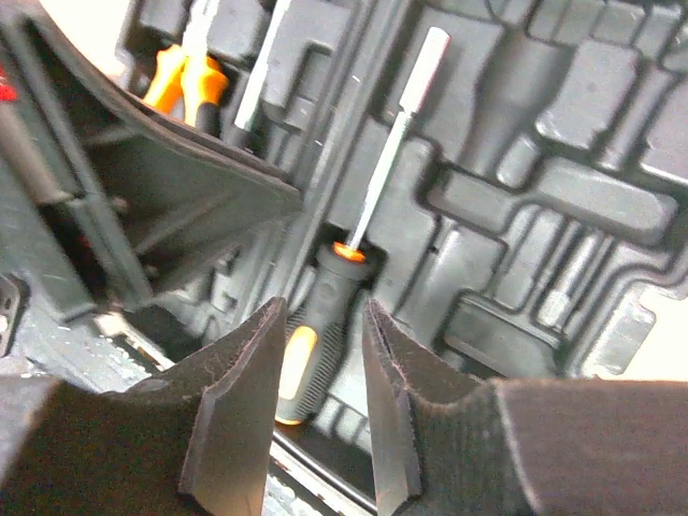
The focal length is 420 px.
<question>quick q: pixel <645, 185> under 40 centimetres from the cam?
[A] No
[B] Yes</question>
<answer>[B] Yes</answer>
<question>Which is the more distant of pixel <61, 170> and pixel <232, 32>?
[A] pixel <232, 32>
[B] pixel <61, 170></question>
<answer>[A] pixel <232, 32></answer>
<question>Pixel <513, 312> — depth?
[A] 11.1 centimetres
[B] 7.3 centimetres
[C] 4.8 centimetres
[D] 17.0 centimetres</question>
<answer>[D] 17.0 centimetres</answer>
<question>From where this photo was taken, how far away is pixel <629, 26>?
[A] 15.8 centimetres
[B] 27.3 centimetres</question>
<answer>[A] 15.8 centimetres</answer>
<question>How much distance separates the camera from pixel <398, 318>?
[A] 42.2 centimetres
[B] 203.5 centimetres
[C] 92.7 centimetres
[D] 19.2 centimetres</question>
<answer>[D] 19.2 centimetres</answer>
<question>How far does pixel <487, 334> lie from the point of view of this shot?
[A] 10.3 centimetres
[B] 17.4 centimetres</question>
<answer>[B] 17.4 centimetres</answer>
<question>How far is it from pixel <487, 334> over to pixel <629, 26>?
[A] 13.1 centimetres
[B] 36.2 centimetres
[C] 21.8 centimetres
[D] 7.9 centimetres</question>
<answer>[A] 13.1 centimetres</answer>
